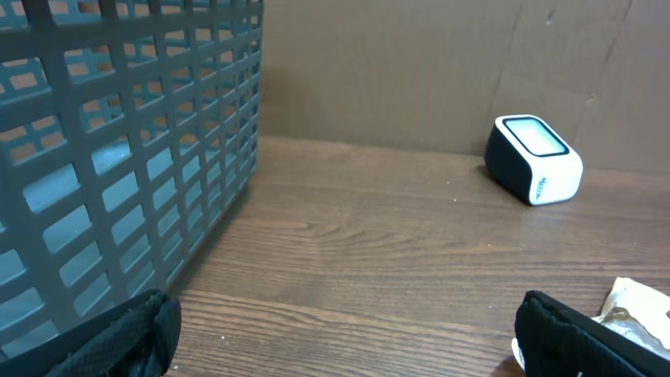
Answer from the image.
Pixel (305,329) sits 11.2 inches from the camera.
From the viewpoint of this photo, pixel (623,47) is 19.3 inches away.
From the lens, pixel (166,87) is about 8.1 inches away.
Pixel (530,338) has a depth from the camera of 3.5 inches.
The real-world distance between pixel (82,290) and pixel (275,266) is approximately 7.5 inches.
Measured point to point, pixel (305,329) and pixel (166,87) are 8.3 inches apart.
distance from pixel (530,338) to pixel (623,47) is roughly 23.5 inches
Of pixel (102,319) and pixel (82,290), the camera is closer to pixel (102,319).
